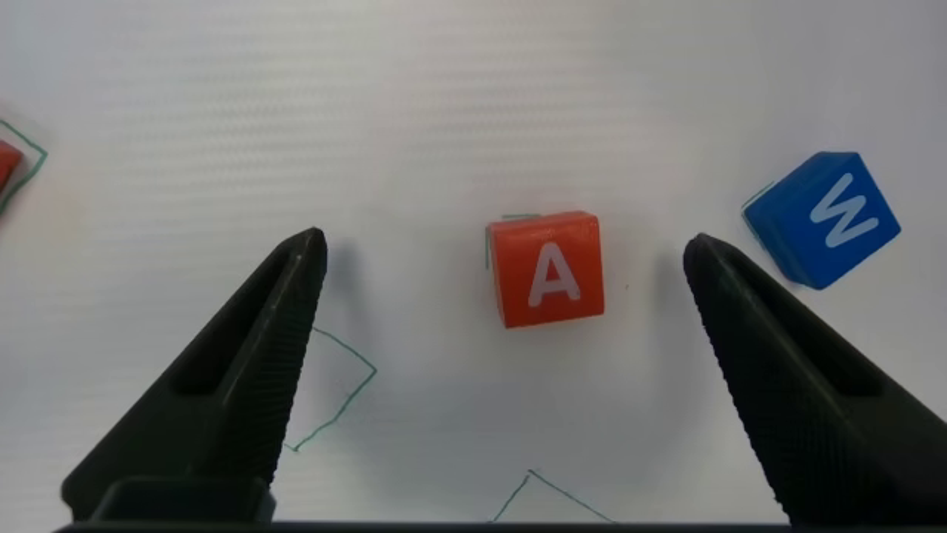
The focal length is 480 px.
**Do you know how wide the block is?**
Around 3.1 cm

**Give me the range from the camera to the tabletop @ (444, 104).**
Around 13.8 cm

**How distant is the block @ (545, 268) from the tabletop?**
Around 5.5 cm

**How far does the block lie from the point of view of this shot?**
Around 13.5 cm

